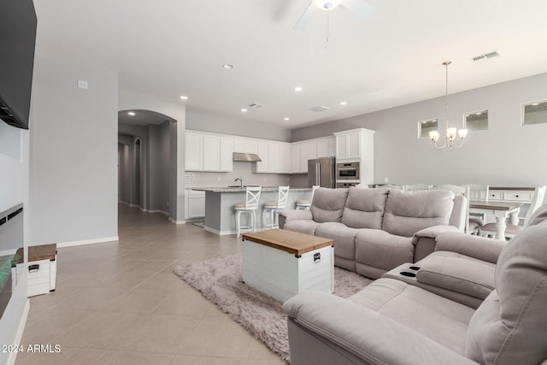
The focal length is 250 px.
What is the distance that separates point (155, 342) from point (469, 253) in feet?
7.36

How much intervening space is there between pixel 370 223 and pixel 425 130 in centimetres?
412

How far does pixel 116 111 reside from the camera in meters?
4.34

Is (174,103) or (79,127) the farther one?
(174,103)

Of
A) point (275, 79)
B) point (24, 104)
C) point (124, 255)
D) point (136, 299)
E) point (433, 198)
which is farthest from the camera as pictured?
point (275, 79)

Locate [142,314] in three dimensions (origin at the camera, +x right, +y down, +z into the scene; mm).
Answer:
(-1045, 1056, 1993)

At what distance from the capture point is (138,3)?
8.71 ft

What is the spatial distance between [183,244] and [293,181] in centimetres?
555

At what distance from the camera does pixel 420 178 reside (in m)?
5.95

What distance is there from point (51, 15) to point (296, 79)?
3458mm

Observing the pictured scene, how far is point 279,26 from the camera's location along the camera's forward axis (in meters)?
3.04

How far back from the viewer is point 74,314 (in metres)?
1.98

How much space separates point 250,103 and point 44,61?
3734 millimetres

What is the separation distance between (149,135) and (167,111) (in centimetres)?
274

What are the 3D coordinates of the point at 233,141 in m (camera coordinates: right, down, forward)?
(-1.19, -1.22, 7.46)

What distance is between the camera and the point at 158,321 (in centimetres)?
190

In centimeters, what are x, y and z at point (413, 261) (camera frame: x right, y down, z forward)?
(129, 73, 231)

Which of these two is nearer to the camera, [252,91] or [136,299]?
[136,299]

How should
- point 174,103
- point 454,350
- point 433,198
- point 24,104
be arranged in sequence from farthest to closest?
point 174,103, point 433,198, point 24,104, point 454,350

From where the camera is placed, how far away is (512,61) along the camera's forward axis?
153 inches

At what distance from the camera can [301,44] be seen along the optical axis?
3.46 metres

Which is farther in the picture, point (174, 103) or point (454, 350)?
point (174, 103)

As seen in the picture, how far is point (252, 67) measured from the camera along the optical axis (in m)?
4.15
